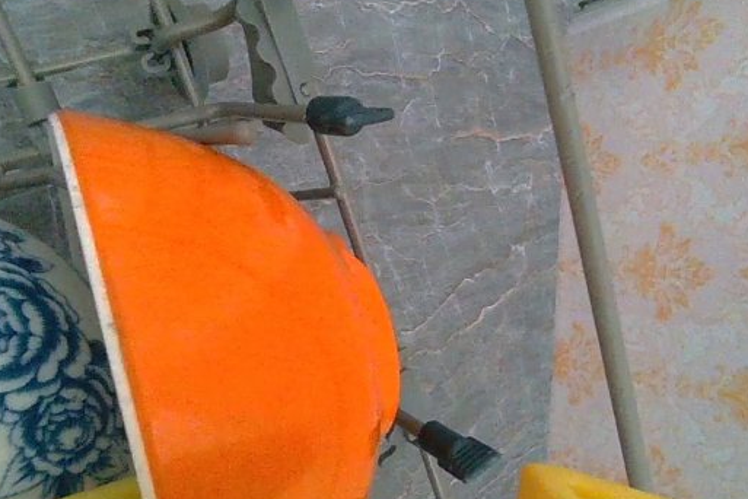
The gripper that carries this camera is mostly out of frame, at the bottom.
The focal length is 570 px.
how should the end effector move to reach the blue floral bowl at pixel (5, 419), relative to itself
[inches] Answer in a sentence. Travel 2.1 inches to the left, 0.7 inches up and 0.1 inches back.
